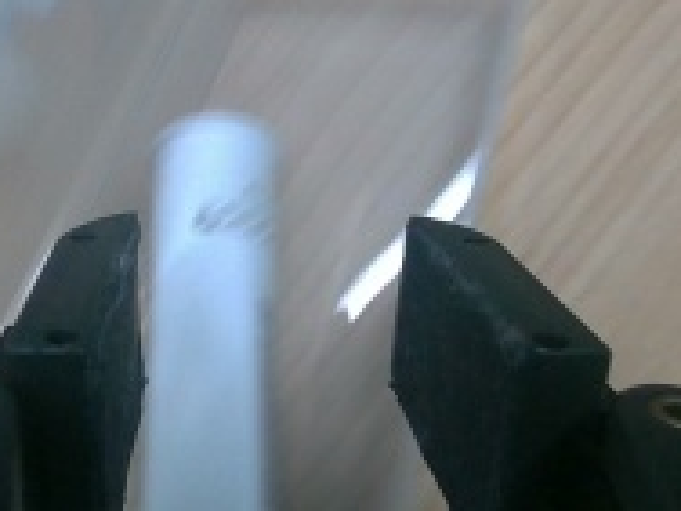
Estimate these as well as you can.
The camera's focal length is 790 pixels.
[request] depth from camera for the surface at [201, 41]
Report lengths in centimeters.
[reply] 20.1 centimeters
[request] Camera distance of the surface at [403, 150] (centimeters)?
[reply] 17.4 centimeters
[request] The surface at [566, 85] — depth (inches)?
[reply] 7.0 inches
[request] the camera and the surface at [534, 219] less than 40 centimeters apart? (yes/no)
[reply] yes
